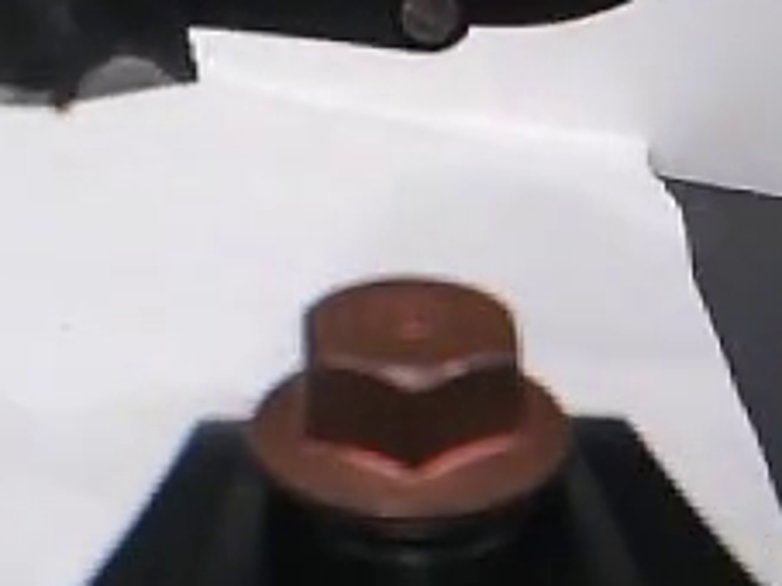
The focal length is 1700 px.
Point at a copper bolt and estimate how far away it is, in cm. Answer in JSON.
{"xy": [411, 415], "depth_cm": 10.1}
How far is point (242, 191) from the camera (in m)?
0.65
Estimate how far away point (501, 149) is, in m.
0.75
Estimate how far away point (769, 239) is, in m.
0.70
